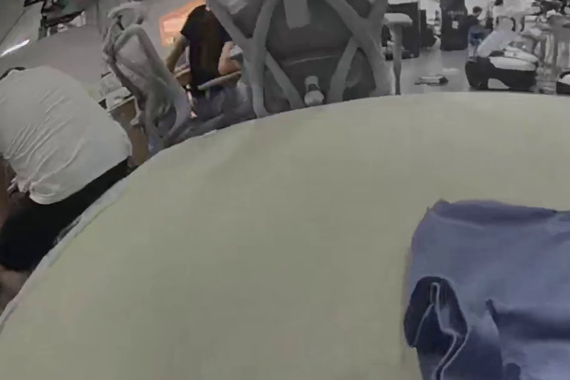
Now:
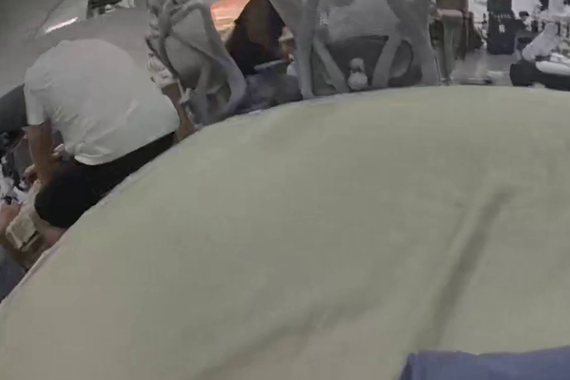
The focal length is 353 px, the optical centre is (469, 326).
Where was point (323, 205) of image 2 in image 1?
[289, 252]
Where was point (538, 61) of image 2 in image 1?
[493, 57]
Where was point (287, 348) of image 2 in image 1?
out of view
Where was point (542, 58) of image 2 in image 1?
[497, 54]
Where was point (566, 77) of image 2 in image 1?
[522, 72]
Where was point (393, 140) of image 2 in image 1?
[354, 166]
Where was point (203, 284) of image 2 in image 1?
[176, 355]
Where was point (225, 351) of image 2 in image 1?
out of view
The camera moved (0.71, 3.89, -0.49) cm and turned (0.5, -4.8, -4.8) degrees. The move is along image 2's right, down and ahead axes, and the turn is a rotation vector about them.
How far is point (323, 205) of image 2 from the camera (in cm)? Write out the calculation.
Same point in image 1: (289, 252)
Lens distortion: too large to triangulate
Estimated depth ≈ 30.9 cm
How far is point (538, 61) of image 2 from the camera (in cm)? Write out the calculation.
Same point in image 1: (493, 57)
Lens distortion: too large to triangulate
Estimated depth ≈ 288.7 cm
